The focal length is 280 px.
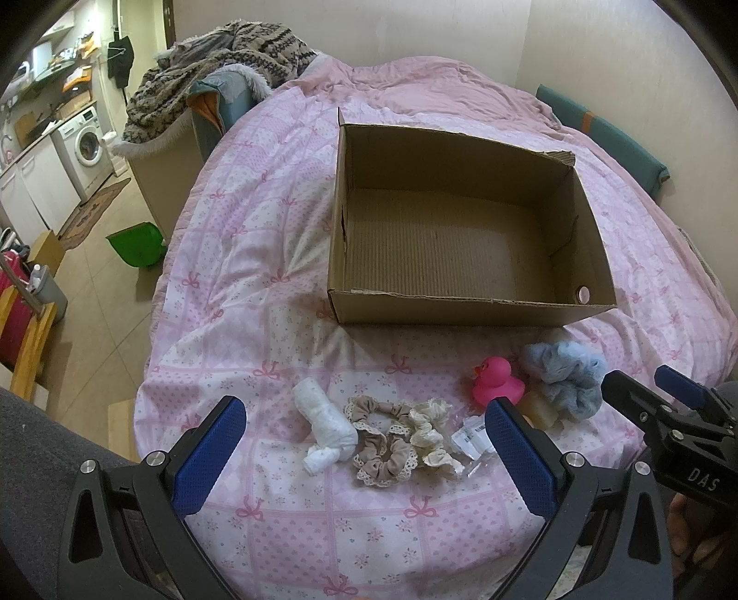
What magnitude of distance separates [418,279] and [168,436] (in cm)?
30.2

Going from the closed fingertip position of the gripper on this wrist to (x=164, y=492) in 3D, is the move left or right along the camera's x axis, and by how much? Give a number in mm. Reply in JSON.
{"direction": "left", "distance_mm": 53}

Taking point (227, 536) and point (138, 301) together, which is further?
point (138, 301)

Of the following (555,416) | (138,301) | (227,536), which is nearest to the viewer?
(227,536)

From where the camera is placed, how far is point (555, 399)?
21.2cm

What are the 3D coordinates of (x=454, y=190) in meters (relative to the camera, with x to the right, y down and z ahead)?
(0.115, -0.159, 0.331)

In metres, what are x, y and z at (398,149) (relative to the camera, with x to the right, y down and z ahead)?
(0.035, -0.177, 0.269)

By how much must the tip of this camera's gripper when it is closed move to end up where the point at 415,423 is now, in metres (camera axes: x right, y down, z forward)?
(0.038, 0.047, 0.070)

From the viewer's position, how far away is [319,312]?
28.1 centimetres

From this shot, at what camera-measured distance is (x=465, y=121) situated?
75.7 centimetres

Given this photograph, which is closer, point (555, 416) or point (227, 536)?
point (227, 536)

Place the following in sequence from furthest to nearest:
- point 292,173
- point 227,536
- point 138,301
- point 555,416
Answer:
point 138,301 → point 292,173 → point 555,416 → point 227,536

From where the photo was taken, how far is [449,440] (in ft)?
0.642

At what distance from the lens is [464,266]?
311 millimetres

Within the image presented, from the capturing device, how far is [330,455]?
18.6 centimetres

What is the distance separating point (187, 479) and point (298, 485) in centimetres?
14.7

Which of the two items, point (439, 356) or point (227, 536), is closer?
point (227, 536)

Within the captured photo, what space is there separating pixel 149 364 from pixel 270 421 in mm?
165

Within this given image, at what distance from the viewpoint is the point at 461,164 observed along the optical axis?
11.09 inches

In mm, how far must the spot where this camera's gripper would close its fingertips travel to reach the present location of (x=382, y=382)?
119

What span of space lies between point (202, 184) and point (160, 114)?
1.406 feet

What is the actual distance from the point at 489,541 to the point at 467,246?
0.305 meters

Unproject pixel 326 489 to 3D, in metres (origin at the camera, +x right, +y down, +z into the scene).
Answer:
(-0.029, 0.131, 0.182)

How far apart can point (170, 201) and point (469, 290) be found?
0.895 m

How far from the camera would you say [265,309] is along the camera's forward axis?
0.893ft

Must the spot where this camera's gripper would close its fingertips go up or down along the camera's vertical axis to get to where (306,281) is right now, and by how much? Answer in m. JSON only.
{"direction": "up", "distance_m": 0.070}

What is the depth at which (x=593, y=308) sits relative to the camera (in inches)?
7.94
